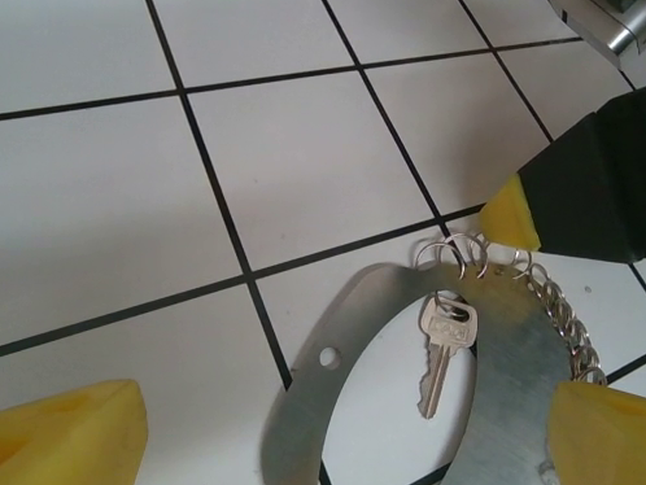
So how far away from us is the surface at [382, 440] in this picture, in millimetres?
203 millimetres.
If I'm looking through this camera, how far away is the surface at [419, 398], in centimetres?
21.4 centimetres.
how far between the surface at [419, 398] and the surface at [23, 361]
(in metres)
0.150 metres.
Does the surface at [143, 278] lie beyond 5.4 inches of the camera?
Yes.
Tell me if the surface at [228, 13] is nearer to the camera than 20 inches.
Yes.
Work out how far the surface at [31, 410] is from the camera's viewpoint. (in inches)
3.2 inches.
